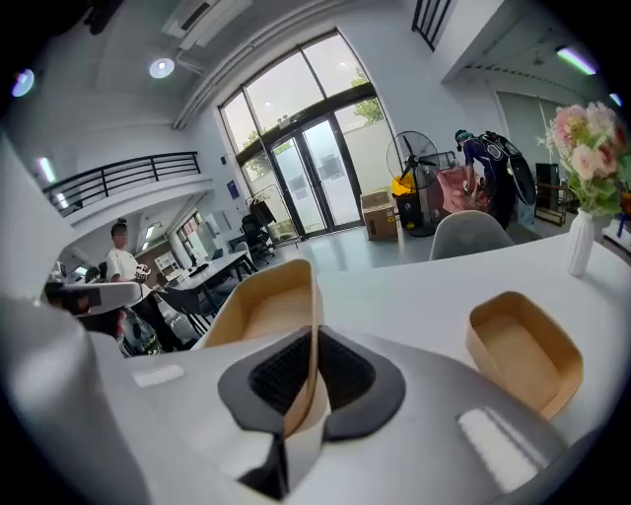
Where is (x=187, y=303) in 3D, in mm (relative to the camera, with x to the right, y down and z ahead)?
(-1168, 467, 1081)

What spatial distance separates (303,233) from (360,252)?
1.90 m

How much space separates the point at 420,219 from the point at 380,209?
77.7 cm

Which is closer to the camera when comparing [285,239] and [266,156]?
[266,156]

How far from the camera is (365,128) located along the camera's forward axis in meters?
2.27

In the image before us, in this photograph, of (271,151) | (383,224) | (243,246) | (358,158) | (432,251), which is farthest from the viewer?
(271,151)

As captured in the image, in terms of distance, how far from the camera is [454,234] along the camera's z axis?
0.42m

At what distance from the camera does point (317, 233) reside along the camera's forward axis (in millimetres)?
3625

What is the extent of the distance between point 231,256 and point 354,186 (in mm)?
2590

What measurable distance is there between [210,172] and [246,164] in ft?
3.88

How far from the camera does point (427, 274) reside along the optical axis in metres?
0.29

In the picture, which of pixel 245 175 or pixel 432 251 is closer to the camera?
pixel 432 251

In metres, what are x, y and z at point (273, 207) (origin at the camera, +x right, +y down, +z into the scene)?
(-1.068, -1.150, 3.661)

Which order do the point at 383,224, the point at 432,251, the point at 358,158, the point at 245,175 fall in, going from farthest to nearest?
the point at 245,175, the point at 358,158, the point at 383,224, the point at 432,251

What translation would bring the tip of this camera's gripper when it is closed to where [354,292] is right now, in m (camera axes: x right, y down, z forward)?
(0.100, 0.042, 0.235)

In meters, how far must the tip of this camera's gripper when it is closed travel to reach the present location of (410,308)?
0.23

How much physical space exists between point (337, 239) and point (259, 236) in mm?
1677

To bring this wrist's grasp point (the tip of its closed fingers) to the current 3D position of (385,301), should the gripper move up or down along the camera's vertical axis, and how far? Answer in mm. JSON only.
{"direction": "down", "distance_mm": 48}

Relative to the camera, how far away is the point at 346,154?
2595mm

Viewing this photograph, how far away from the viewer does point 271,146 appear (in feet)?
9.63

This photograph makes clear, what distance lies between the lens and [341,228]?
338.0cm

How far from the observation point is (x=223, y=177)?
3.35 meters

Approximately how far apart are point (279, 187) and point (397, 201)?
2569 mm

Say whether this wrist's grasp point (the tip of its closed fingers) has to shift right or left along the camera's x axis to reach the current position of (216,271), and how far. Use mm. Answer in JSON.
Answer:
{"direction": "left", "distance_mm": 799}

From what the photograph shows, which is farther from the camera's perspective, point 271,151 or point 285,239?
point 285,239

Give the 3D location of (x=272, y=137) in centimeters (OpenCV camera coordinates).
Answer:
(-95.3, -257.2, 278.4)

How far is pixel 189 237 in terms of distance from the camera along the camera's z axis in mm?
5300
